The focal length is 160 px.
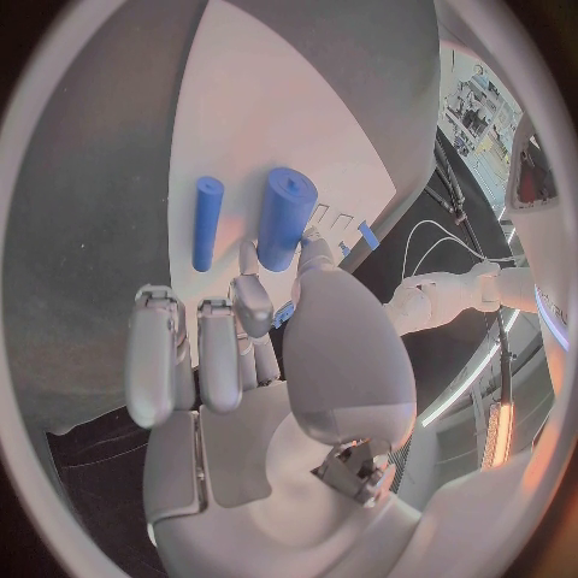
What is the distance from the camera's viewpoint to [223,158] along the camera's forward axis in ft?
0.234

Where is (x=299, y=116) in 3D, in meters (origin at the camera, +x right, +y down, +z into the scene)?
(0.009, -0.080, 0.074)

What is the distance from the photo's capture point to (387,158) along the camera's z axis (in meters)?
0.159

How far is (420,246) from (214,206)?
80.5 centimetres

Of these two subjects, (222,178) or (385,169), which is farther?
(385,169)

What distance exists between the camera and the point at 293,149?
9.1cm

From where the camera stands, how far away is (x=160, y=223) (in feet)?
0.250

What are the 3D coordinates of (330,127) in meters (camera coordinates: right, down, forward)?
(0.033, -0.090, 0.090)

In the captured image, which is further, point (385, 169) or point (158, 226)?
point (385, 169)

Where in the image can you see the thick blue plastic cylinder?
(284, 216)

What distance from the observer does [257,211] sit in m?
0.114

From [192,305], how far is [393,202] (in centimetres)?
43.2

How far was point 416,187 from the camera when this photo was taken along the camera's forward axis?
1.213 feet

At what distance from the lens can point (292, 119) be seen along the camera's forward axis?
74 mm

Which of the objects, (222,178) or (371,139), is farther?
(371,139)

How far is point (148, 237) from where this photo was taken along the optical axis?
76 millimetres

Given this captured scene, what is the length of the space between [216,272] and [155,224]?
2.57 inches

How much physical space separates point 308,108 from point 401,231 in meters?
0.736
